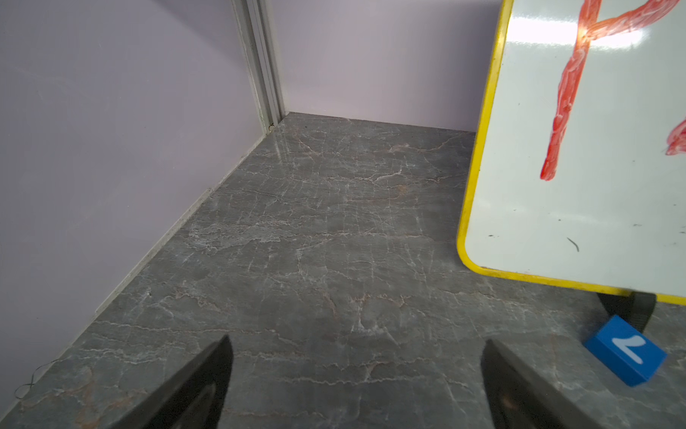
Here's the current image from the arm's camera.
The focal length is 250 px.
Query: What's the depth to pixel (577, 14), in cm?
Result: 13.7 cm
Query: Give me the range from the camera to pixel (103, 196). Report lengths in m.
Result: 0.233 m
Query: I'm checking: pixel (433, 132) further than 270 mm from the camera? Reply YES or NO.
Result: YES
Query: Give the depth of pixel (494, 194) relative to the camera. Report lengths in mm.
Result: 172 mm
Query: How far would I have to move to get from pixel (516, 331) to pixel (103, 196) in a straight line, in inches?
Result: 14.2 in
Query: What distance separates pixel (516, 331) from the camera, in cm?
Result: 18.5 cm
